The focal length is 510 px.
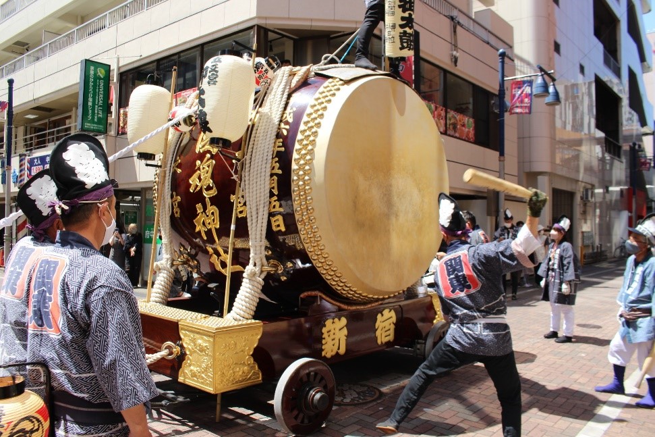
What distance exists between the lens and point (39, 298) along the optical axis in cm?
183

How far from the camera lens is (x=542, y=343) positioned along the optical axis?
690 centimetres

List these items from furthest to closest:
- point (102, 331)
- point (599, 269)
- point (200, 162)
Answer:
1. point (599, 269)
2. point (200, 162)
3. point (102, 331)

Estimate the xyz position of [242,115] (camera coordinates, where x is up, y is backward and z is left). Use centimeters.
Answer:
(75, -369, 62)

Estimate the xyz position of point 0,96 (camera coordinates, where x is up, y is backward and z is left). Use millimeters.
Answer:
(4450, -18562, 11990)

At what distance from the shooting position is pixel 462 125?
13.5 metres

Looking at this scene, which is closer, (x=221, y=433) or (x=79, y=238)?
(x=79, y=238)

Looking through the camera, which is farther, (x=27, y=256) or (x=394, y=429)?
(x=394, y=429)

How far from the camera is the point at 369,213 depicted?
3.98 metres

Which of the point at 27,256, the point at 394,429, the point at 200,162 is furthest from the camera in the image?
the point at 200,162

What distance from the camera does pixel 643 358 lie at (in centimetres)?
470

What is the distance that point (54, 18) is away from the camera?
17.3 m

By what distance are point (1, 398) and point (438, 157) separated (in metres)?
4.04

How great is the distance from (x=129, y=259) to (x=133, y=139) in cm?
670

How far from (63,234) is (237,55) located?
2.95m

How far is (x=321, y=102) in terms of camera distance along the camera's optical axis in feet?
12.5

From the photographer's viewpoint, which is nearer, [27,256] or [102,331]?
[102,331]

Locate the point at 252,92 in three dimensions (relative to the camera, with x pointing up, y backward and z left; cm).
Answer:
(95, -382, 56)

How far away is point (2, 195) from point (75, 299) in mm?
21438

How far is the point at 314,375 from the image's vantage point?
3717 millimetres

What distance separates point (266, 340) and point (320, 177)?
123 centimetres

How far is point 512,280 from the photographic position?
11117 mm

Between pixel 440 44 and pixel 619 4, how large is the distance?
20.9 meters
